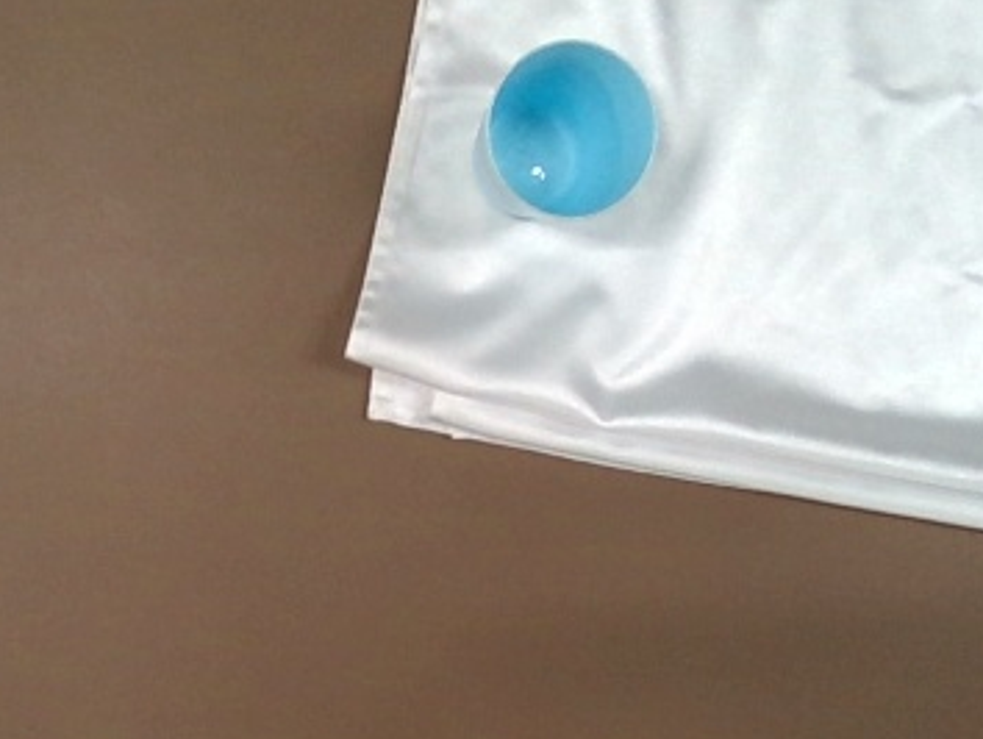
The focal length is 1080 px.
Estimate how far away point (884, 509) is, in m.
0.57
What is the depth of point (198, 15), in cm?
54.8
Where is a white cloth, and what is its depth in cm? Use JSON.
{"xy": [906, 270], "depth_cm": 55.4}
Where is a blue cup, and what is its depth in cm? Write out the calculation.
Pixel: (573, 123)
Edges: (572, 43), (572, 215)
Apparent span = 215 - 43 = 172 px
Real span ≈ 8.0 cm
Distance from the camera = focal length × real span / apparent span = 1080 × 8.0 / 172 = 50.2 cm
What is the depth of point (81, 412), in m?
0.58
